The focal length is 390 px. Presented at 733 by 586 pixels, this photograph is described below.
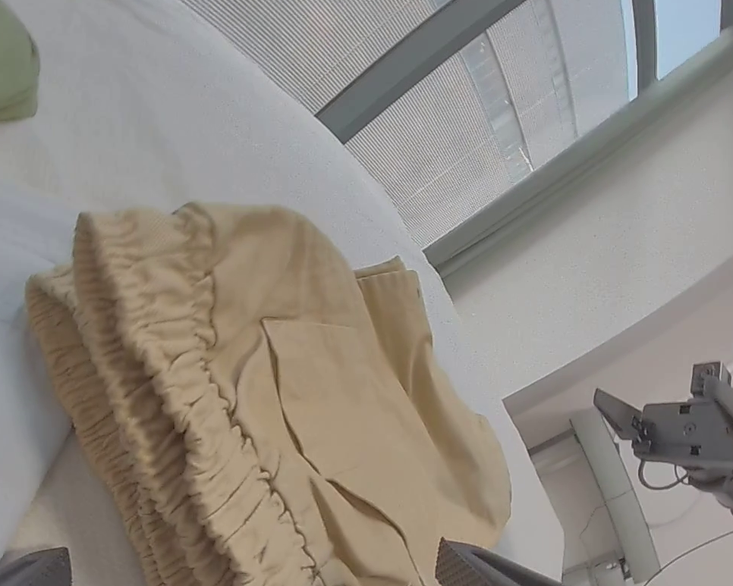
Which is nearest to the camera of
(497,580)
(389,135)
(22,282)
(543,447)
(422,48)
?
(497,580)

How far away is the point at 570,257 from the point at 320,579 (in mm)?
2235

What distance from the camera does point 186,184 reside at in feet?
0.741

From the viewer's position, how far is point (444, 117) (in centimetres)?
163.2

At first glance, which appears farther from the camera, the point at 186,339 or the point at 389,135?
the point at 389,135

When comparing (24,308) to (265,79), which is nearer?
(24,308)

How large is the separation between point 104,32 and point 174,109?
0.111 meters

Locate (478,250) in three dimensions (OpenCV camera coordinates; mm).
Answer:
(592, -227, 2150)

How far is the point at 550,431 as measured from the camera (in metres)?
2.436

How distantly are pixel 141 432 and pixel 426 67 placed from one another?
62.26 inches

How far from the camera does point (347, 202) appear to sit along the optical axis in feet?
2.242

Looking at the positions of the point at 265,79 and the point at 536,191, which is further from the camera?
the point at 536,191

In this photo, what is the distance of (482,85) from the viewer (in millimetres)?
1574

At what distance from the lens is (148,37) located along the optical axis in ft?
1.202

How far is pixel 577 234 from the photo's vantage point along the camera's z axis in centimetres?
203.7

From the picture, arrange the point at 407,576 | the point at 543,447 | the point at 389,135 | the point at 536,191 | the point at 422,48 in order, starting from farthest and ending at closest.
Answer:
the point at 543,447, the point at 536,191, the point at 389,135, the point at 422,48, the point at 407,576

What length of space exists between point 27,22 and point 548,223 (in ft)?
7.406

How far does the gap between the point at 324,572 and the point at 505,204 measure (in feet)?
7.064

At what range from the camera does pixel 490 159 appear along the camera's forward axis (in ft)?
6.332

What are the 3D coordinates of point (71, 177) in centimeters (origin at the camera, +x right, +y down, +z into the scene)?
(-12.7, -5.8, 14.3)

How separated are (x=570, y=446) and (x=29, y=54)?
2.775m

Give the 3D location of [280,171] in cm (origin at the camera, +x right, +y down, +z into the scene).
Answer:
(-9.2, -13.9, 43.7)

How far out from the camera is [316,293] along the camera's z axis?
19.7 centimetres
